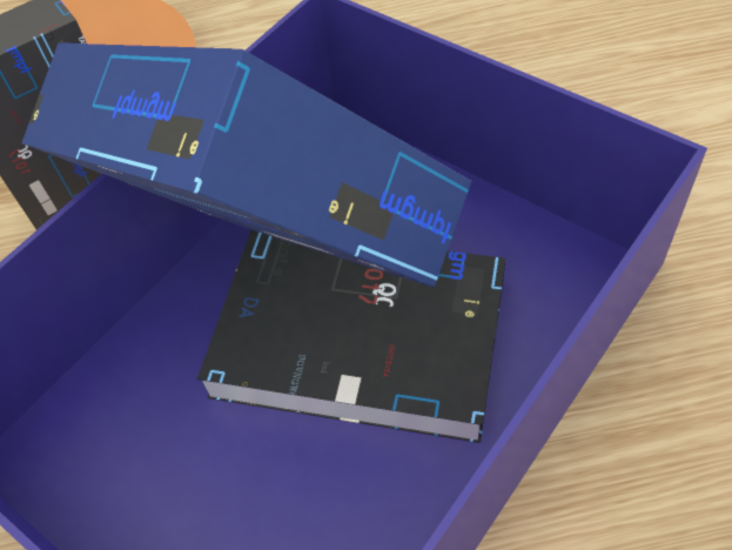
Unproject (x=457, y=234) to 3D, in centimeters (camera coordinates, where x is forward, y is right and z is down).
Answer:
(61.0, 6.9, -3.0)

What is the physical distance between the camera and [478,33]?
0.741m

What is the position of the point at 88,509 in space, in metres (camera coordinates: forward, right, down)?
(0.511, -0.174, 0.147)

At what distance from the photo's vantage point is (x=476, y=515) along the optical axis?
1.384 feet

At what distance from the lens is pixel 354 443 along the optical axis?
0.522 metres

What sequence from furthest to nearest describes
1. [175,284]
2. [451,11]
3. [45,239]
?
[451,11], [175,284], [45,239]

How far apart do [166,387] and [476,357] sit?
211 mm

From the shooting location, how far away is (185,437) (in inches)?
21.01

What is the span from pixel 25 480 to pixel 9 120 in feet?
0.770

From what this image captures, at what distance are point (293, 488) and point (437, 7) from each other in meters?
0.476

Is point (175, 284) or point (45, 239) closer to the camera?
point (45, 239)

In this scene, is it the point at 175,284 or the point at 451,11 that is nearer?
the point at 175,284

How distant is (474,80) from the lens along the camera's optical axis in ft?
1.851

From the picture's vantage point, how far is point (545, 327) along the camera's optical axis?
0.559 meters

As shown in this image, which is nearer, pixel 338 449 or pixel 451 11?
pixel 338 449

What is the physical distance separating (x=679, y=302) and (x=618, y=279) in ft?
0.491

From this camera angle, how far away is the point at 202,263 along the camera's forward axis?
2.012ft

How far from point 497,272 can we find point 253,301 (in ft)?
0.550

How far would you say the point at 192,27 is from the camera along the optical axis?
0.778 metres

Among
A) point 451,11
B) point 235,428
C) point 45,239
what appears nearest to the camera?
point 45,239

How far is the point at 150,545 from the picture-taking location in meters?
0.495

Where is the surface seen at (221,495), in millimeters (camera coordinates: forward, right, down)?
(509, -90, 138)

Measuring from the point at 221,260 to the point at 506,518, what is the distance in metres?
0.278
